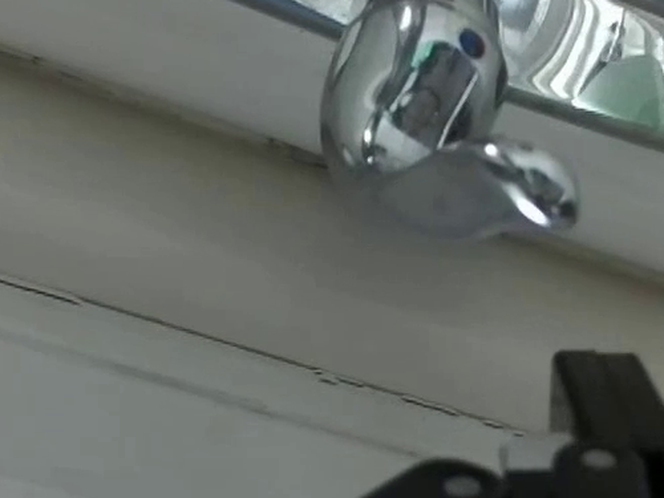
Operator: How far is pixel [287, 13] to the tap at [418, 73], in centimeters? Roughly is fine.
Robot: 12 cm
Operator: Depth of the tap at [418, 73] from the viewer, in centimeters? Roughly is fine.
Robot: 23 cm
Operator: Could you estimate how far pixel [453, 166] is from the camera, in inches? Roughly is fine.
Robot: 6 in
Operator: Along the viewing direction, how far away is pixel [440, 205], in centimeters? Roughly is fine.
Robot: 17 cm
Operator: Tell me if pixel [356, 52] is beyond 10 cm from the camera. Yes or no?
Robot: Yes
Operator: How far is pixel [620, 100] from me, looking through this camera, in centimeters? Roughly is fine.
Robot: 35 cm
